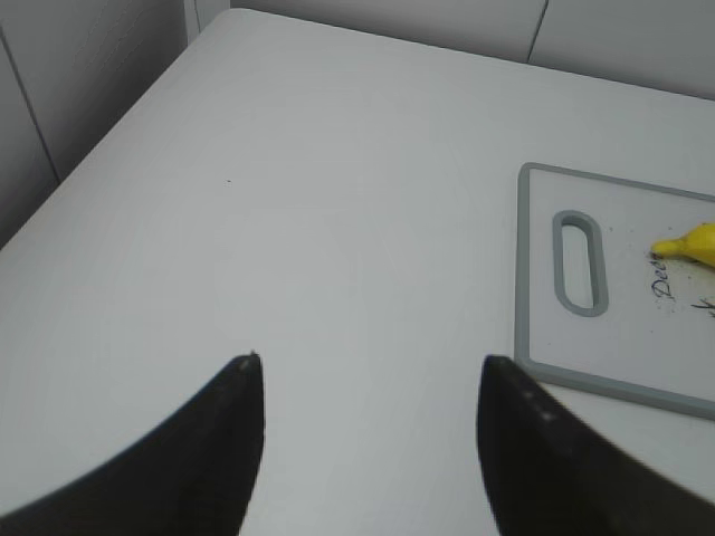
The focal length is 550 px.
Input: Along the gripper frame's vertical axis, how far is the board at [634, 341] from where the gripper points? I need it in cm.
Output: down 12.9 centimetres
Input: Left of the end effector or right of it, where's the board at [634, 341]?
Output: right
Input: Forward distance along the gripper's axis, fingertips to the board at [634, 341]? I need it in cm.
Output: 25.3 centimetres
